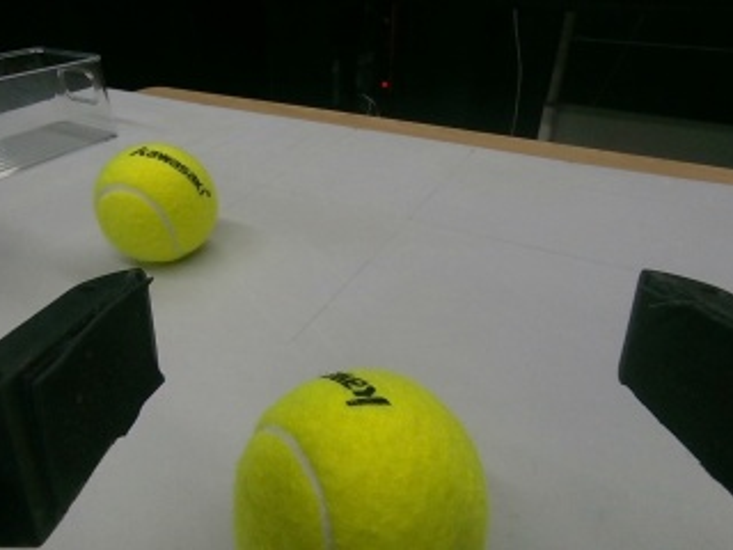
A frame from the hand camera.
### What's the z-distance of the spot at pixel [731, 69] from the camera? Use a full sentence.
In camera coordinates, the spot at pixel [731, 69] has a depth of 51.7 inches.

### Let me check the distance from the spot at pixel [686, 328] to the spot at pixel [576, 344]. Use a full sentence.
From the spot at pixel [686, 328] to the spot at pixel [576, 344] it is 6.3 inches.

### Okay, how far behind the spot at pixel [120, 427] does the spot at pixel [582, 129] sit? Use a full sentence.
Subtracting the depth of the spot at pixel [120, 427] from that of the spot at pixel [582, 129] gives 58.2 inches.

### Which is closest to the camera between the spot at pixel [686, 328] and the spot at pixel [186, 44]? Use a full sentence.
Of the two, the spot at pixel [686, 328] and the spot at pixel [186, 44], the one nearest the camera is the spot at pixel [686, 328].

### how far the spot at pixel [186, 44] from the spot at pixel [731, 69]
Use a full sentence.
Taking depth into account, the spot at pixel [186, 44] and the spot at pixel [731, 69] are 55.2 inches apart.

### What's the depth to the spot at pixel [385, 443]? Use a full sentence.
In camera coordinates, the spot at pixel [385, 443] has a depth of 4.2 inches.

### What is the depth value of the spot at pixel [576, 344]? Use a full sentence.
The depth at the spot at pixel [576, 344] is 9.1 inches.

